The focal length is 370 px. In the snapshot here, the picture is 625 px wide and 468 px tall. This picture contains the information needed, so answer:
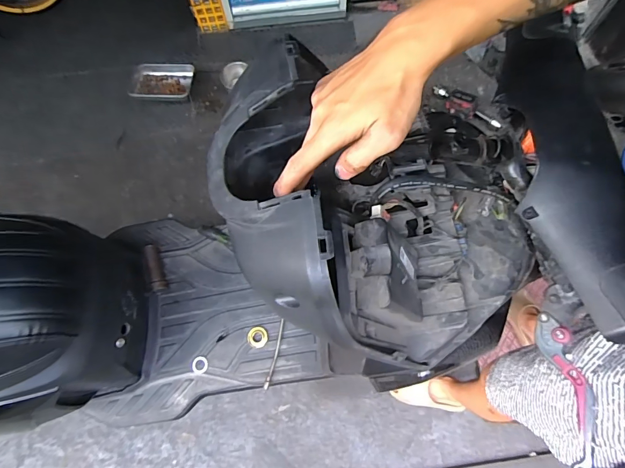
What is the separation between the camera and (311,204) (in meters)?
0.276

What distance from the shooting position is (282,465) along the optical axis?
1.097 m

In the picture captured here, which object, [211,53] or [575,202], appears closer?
[575,202]

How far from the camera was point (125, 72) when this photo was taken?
155.9 centimetres

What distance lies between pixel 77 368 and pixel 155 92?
43.90 inches

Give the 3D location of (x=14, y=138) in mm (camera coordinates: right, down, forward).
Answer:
(-1151, -368, 1427)

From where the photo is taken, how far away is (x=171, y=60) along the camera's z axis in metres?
1.503

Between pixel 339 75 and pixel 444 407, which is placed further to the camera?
pixel 444 407

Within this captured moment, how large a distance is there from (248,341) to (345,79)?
0.657 m

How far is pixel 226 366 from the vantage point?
2.743ft

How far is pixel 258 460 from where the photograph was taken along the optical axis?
3.666 feet

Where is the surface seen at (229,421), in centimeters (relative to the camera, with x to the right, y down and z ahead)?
(-26.3, 59.0, 116.4)

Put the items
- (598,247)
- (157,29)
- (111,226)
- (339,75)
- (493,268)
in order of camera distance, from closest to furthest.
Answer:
(339,75)
(598,247)
(493,268)
(111,226)
(157,29)

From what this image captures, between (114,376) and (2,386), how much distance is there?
7.38 inches

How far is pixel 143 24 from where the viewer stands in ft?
5.166

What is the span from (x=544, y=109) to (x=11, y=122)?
1.802 meters

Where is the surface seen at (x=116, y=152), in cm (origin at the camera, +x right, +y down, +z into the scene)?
(-77.5, -32.4, 146.1)

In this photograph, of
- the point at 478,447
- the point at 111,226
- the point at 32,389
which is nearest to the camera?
the point at 32,389

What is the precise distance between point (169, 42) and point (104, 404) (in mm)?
1426

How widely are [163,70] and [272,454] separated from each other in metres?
1.434

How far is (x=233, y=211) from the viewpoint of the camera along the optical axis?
0.310 meters

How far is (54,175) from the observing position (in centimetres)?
143.6

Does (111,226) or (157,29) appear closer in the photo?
(111,226)
